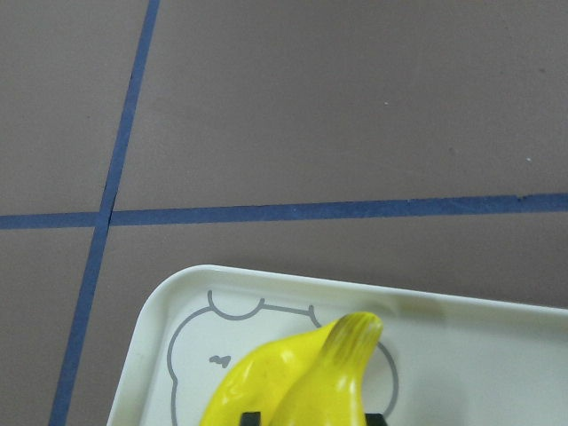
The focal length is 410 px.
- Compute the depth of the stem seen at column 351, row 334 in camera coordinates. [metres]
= 0.169
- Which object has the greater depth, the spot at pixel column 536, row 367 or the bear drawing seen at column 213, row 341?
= bear drawing seen at column 213, row 341
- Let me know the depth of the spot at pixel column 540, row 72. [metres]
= 0.232
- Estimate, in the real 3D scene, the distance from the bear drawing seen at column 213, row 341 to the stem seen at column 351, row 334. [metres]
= 0.078
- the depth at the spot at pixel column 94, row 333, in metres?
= 0.229
